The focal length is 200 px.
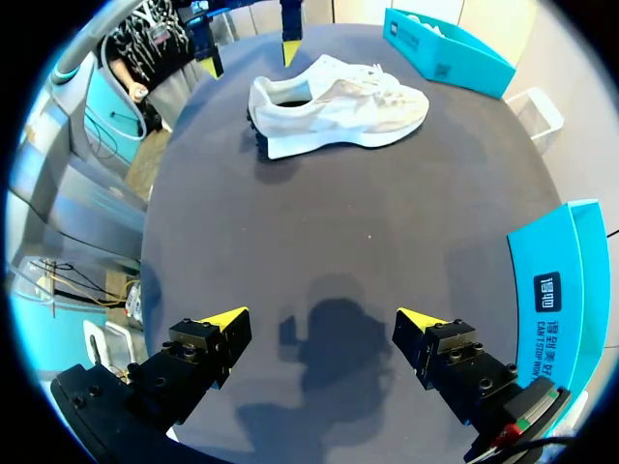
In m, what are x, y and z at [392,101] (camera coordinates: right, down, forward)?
(0.098, -0.195, 0.231)

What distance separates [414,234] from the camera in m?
0.248

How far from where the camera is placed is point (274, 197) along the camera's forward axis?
27.5cm

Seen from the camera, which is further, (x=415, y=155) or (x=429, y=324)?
(x=415, y=155)

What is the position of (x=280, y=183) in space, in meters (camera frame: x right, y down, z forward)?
(-0.062, -0.078, 0.280)

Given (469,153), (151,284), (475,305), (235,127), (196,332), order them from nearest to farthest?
(196,332), (475,305), (151,284), (469,153), (235,127)

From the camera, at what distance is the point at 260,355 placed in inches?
8.63

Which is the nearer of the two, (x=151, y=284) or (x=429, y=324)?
(x=429, y=324)

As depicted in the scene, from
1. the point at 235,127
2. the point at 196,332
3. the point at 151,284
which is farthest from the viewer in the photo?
the point at 235,127

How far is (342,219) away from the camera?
25.9 cm

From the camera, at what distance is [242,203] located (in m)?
0.276

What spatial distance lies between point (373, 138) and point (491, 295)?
295 millimetres

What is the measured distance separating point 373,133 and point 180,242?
34.2 cm

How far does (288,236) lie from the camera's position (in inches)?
10.17

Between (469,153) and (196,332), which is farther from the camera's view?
(469,153)

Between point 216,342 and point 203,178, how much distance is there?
0.318 meters

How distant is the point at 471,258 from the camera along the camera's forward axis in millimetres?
233

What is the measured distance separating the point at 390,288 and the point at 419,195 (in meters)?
0.136

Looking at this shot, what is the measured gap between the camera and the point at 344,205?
264mm

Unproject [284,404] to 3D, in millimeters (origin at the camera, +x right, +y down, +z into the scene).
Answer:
(-51, 220, 198)

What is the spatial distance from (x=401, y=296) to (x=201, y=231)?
295 millimetres

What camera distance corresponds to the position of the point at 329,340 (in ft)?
0.724

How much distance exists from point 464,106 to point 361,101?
32.8 centimetres
